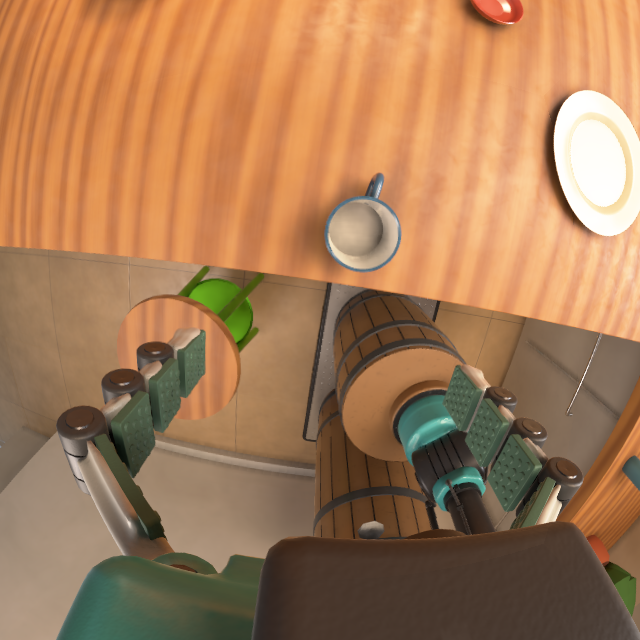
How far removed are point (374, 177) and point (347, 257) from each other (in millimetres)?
116

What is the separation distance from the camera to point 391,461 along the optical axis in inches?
33.88

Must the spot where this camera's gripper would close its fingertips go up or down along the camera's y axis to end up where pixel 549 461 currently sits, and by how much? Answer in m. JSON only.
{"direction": "down", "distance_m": 0.022}

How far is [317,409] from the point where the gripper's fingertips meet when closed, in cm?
138.7

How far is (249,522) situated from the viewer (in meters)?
1.39

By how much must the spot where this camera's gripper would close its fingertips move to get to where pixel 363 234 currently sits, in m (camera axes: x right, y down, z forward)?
(0.057, -0.145, 0.310)

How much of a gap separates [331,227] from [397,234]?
0.12 meters

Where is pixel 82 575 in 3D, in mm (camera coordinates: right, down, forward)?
(-1007, 1083, 840)

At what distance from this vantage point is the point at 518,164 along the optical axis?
418 millimetres

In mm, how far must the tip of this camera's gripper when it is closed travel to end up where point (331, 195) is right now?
358

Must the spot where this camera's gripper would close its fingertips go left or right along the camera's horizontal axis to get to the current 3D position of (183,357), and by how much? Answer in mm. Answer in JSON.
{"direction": "left", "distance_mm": 58}

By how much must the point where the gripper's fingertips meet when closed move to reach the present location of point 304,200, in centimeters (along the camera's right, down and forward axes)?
(-2.7, -19.2, 30.0)

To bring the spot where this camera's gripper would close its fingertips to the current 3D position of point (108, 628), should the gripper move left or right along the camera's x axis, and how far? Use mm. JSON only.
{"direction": "left", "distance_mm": 29}

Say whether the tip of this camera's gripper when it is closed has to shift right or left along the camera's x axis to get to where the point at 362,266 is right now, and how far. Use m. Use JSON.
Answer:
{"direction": "right", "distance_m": 0.047}

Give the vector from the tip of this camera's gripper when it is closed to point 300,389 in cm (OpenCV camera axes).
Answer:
(-10.3, 32.4, 148.0)

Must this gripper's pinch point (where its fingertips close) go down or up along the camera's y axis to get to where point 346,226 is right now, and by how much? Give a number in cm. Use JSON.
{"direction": "up", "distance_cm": 15.5}

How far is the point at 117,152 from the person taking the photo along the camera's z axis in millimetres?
416

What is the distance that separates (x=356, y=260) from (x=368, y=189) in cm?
9.8

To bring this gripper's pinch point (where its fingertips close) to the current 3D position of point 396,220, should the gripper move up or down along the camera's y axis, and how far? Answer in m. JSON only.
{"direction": "up", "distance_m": 0.138}

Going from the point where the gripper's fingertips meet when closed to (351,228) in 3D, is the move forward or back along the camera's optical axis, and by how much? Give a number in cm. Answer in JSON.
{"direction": "forward", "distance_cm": 30.7}
